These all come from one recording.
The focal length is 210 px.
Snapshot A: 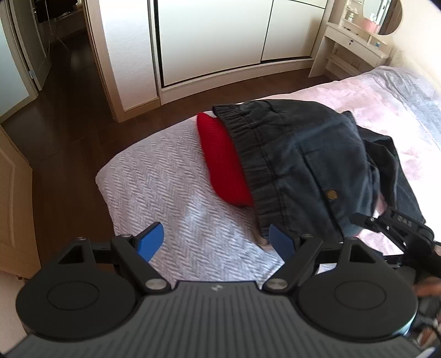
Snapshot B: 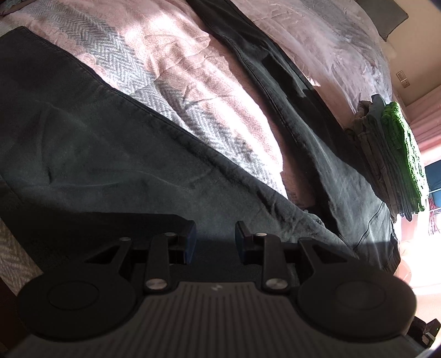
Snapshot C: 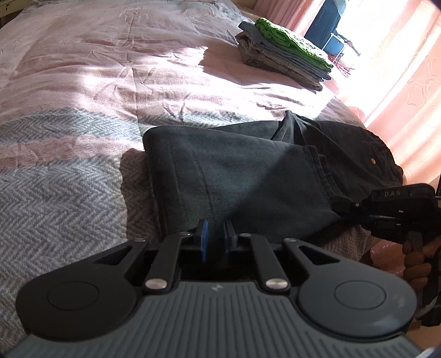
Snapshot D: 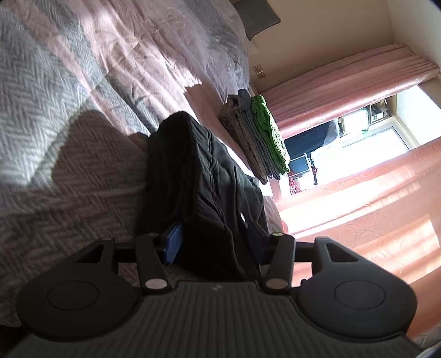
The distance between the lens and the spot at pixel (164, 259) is 88 millimeters.
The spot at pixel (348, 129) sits 2096 millimeters from the camera.
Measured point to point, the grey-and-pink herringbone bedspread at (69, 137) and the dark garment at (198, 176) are 125 millimeters apart.
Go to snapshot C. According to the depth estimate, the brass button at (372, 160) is 379 millimeters from the camera.
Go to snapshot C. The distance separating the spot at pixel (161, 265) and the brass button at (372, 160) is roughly 497 millimeters.
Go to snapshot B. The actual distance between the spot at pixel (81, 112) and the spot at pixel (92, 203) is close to 89 millimeters.
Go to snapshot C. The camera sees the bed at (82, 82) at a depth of 276 millimeters.
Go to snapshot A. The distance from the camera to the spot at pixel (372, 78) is 882 millimeters.
